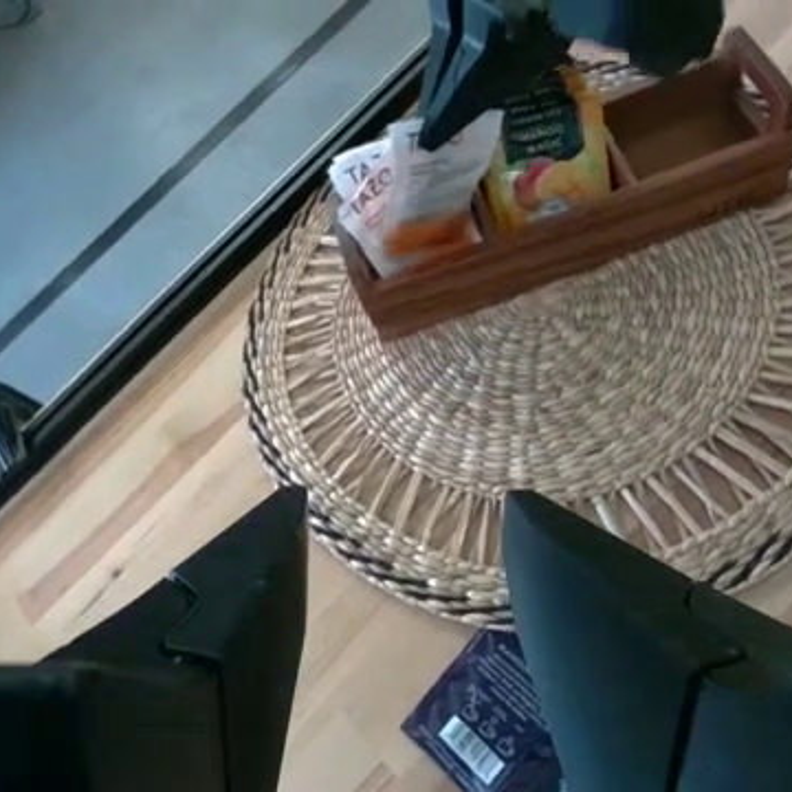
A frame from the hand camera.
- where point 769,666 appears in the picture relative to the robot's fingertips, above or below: below
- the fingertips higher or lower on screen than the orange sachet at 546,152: lower
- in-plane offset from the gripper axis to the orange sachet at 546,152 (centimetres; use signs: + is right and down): +9, -5
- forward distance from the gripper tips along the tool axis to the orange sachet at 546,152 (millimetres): 301
